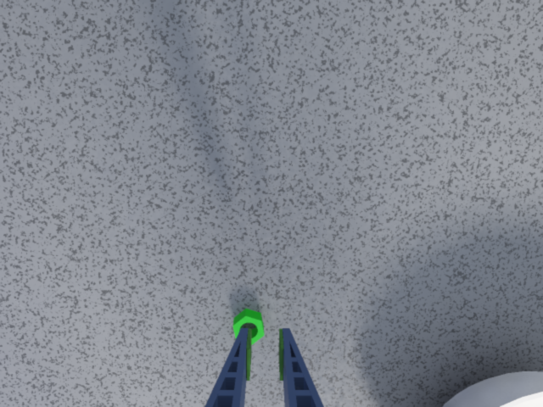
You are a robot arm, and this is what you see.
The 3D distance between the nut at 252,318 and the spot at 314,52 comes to 14cm.
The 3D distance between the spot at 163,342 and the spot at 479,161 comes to 20cm.
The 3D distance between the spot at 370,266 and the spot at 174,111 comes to 14cm.
